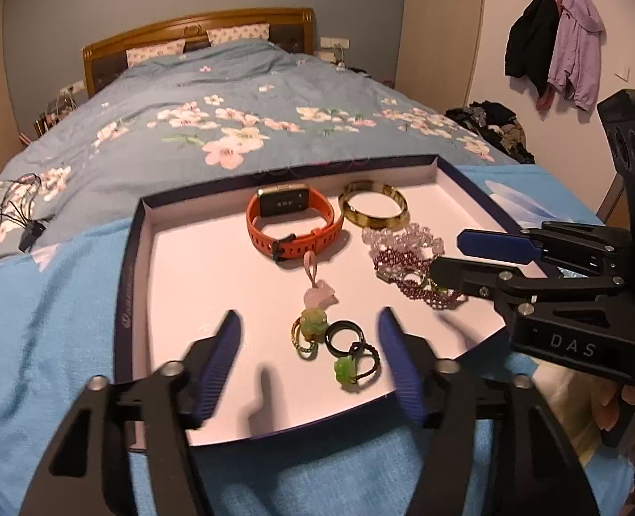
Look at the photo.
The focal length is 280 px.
**Question:** Work out which of the point at (368,49) and the point at (95,274) is closer to the camera. Return JSON.
**Answer:** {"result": "point at (95,274)"}

**Question:** Is the point at (179,323) at less than 30 cm from the camera? Return JSON.
**Answer:** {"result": true}

**Question:** What is the distance between the camera and the point at (455,336)? Measure in cm. Return JSON.
**Answer:** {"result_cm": 15.6}

**Question:** Camera distance of the point at (440,341)? Measure in cm. Return JSON.
**Answer:** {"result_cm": 15.3}

**Question:** If you stretched a string from the point at (95,274) straight to the point at (368,49), how long would it be? Measure in cm. Return JSON.
**Answer:** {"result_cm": 257.0}

